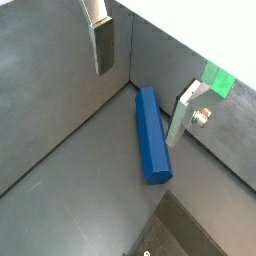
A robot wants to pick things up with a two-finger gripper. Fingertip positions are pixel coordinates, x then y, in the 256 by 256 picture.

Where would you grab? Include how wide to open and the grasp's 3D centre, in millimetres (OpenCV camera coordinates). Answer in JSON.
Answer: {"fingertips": [[133, 137], [165, 133]], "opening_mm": 67, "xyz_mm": [52, 11, 324]}

